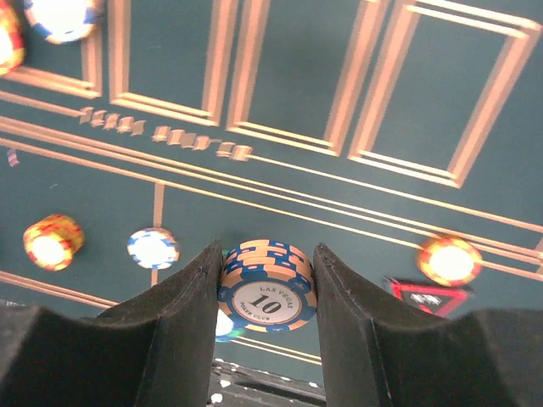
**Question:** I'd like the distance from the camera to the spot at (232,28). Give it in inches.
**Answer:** about 8.6 in

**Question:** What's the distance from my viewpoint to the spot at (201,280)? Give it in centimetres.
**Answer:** about 10.2 cm

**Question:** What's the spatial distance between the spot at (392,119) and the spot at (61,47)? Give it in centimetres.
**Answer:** about 24.2 cm

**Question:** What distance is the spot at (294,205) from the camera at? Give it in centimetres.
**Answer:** about 26.7 cm

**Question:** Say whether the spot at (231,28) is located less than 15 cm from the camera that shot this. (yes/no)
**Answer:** no

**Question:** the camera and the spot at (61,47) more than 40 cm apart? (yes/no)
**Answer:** no

